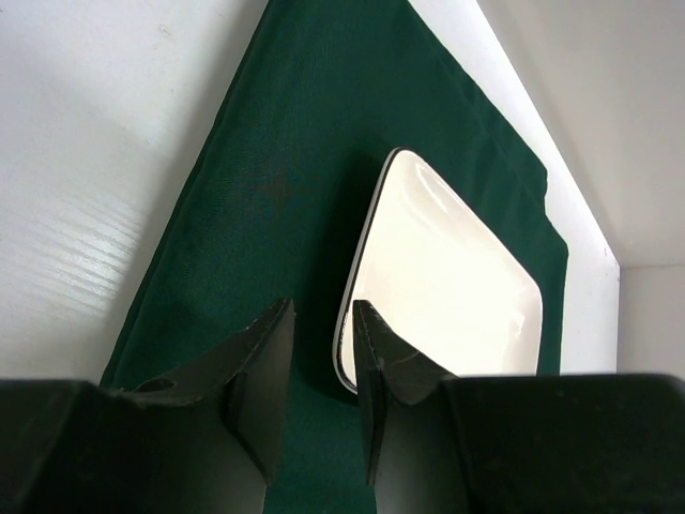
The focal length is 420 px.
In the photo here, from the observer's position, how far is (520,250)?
441mm

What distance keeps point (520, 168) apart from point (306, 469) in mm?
386

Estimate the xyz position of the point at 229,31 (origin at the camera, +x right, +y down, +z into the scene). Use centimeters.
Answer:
(-6.0, -11.9, 21.4)

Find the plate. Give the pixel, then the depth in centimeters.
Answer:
(450, 280), 31.7 centimeters

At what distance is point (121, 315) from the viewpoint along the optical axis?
0.552 ft

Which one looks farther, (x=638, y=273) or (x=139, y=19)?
(x=638, y=273)

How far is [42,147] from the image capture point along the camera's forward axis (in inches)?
6.04

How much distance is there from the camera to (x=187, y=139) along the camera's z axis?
0.637ft

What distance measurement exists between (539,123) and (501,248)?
0.279 meters

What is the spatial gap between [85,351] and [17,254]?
1.66 inches

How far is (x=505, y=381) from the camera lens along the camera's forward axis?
34 millimetres

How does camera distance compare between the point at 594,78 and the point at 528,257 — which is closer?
the point at 528,257

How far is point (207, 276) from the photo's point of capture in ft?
0.604

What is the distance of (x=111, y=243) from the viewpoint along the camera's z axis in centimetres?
16.8

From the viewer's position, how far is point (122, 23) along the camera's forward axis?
0.177m

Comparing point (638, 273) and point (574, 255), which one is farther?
point (638, 273)

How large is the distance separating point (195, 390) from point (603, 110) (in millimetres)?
642

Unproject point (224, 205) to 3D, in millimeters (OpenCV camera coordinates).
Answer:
(-55, -27, 191)
